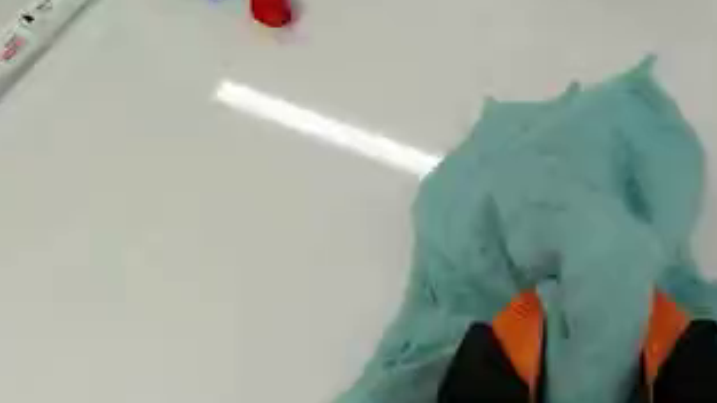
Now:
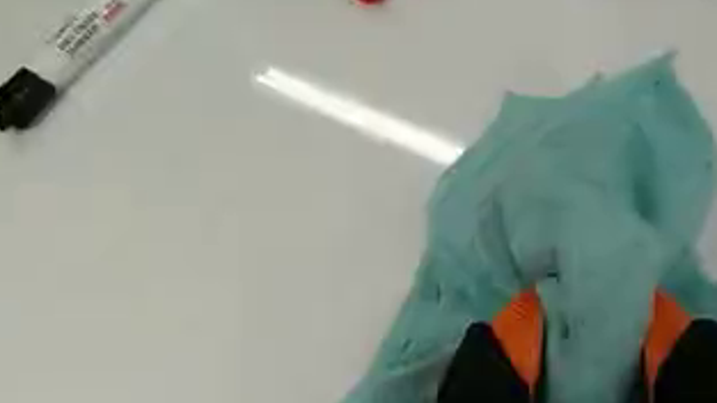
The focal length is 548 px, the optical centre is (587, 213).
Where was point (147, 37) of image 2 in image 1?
[49, 74]
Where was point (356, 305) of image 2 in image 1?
[252, 339]
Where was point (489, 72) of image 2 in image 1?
[394, 93]
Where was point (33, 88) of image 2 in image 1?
out of view
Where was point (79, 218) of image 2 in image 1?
out of view
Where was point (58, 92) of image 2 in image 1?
out of view
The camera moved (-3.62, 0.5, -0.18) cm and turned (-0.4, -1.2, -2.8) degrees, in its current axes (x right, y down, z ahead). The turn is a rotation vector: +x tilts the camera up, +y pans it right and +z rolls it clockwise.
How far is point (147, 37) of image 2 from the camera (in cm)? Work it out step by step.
In image 1: (49, 74)
Lens distortion: too large to triangulate
Depth ≈ 27.5 cm
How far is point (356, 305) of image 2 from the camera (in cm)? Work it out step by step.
In image 1: (252, 339)
Lens distortion: small
Corrected for the turn = (252, 339) rotated by (0.4, 1.2, 2.8) degrees = (262, 317)
Disparity in x = 262 − 356 = -94 px
Pixels from centre = 262 − 587 = -325 px
Depth = (focal length × move right − pixels from centre × move ahead) / disparity = (548 × (-3.62) − (-325) × (-0.18)) / (-94) = (-1983.76 − 58.5) / (-94) = -2042.26 / (-94) = 21.7 cm
